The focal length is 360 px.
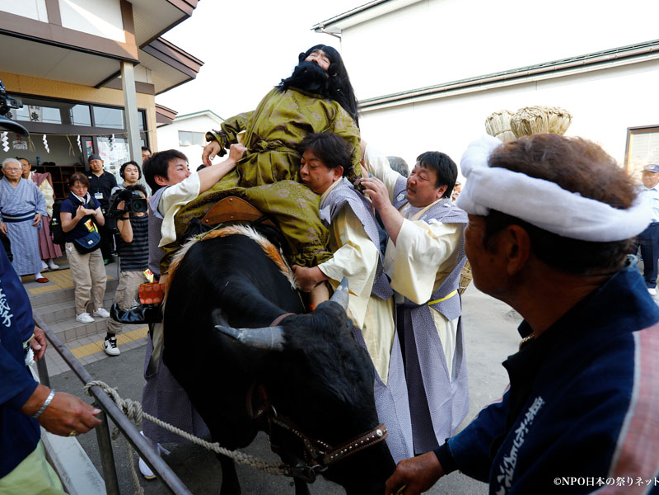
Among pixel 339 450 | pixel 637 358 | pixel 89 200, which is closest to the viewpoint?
pixel 637 358

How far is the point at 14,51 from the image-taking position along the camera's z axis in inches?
259

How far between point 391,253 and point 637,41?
9.89 metres

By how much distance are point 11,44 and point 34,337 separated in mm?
6866

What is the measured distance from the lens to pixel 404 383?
289 centimetres

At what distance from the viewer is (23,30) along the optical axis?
5.68 m

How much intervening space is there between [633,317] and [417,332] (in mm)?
2369

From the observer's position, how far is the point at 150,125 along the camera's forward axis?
10.4 metres

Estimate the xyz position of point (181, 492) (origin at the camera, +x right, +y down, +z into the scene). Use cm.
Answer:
(-46, 77, 111)

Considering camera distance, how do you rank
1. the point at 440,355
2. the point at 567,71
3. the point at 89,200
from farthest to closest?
the point at 567,71 → the point at 89,200 → the point at 440,355

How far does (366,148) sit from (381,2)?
11.1 meters

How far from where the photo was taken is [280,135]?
293 cm

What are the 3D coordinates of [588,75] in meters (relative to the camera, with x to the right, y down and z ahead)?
(6.29, -4.17, 8.75)

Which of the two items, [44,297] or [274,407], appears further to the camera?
[44,297]

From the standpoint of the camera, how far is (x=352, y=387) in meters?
1.48

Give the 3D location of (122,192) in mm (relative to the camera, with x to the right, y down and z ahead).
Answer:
(-2551, -674, 4361)

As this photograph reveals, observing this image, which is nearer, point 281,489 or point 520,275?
point 520,275

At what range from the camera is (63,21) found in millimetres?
6191

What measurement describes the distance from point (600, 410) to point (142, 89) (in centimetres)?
1203

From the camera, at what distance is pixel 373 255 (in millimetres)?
2568

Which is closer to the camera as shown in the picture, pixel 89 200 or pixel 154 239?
pixel 154 239

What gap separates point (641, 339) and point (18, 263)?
792 cm

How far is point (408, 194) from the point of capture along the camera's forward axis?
326 cm
